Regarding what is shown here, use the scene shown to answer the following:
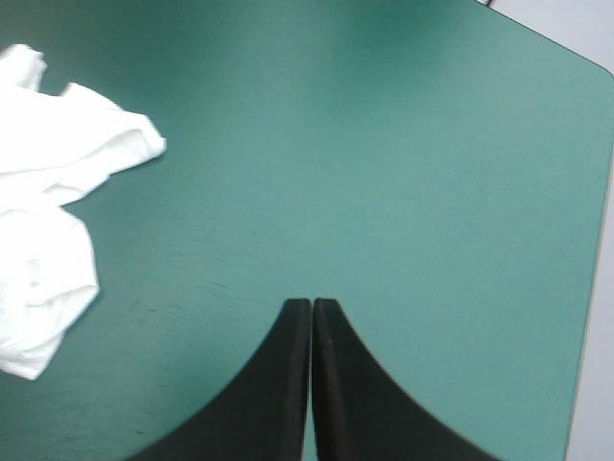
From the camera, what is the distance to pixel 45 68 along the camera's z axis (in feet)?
1.395

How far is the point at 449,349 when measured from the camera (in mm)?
431

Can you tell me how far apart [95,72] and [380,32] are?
0.970ft

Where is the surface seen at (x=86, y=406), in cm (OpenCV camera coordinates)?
(-16.3, 14.7, 35.5)

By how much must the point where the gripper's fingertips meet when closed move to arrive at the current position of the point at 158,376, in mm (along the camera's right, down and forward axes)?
(-116, 99, 250)

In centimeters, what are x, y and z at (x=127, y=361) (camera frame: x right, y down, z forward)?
(-13.9, 11.9, 37.0)

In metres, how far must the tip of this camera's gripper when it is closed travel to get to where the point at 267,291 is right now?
0.293

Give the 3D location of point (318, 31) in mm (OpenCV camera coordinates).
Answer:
(13, -188, 506)

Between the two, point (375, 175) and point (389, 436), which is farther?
point (375, 175)

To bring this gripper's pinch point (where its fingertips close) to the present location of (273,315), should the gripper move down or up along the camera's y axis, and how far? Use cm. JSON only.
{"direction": "down", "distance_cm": 6.0}

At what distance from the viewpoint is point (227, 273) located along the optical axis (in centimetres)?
40.8

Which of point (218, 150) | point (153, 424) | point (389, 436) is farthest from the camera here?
point (218, 150)

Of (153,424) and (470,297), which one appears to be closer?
(153,424)

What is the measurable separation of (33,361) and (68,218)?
0.366 feet

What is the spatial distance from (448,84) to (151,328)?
39.1 cm

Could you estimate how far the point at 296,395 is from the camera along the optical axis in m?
0.077

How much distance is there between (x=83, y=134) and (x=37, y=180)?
0.053 m

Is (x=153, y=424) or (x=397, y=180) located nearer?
(x=153, y=424)

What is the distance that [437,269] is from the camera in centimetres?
45.2

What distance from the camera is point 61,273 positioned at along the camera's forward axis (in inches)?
14.82

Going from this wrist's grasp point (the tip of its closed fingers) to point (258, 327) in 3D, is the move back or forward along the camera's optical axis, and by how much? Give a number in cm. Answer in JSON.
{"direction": "forward", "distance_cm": 27.7}

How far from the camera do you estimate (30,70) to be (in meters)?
0.420

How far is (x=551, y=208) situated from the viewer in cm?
50.3

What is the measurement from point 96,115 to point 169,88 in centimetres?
6.9

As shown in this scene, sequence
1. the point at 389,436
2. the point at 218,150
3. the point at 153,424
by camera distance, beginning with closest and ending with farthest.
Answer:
the point at 389,436 → the point at 153,424 → the point at 218,150

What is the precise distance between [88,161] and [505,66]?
45.3 centimetres

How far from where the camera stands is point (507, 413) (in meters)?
0.425
